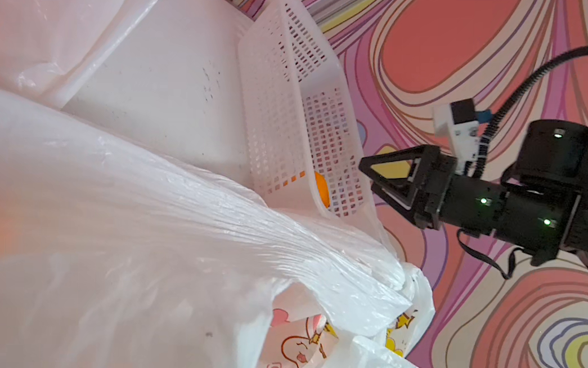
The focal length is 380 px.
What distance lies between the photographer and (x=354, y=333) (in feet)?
1.108

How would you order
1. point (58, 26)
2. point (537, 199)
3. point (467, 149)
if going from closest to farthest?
point (58, 26) < point (537, 199) < point (467, 149)

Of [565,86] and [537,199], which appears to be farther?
[565,86]

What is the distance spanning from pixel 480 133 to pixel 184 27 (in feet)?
1.294

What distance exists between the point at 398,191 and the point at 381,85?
1.223ft

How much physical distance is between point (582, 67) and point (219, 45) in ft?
1.827

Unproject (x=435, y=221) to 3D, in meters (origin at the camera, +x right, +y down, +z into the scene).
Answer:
(0.160, 0.044, 0.484)

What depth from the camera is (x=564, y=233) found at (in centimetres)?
44.4

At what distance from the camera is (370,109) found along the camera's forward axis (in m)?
0.802

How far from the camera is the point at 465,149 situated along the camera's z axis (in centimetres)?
50.4

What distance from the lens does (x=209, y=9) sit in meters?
0.580

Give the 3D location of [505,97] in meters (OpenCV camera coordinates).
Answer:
(0.340, -0.132, 0.717)

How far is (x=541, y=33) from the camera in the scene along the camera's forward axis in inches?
27.75

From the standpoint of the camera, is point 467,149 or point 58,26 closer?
point 58,26

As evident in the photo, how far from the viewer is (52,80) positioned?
21.9 centimetres

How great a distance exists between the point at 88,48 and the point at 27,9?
0.039 m

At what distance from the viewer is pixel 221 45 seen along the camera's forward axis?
58.4 cm

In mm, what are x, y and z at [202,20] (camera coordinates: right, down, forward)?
(-138, -223, 550)

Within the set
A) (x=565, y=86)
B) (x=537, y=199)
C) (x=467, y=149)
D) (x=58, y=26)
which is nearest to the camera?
(x=58, y=26)

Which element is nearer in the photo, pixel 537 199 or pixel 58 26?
pixel 58 26

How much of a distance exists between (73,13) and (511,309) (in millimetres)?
743

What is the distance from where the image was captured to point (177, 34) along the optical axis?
475 mm

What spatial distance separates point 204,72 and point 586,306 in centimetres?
66.0
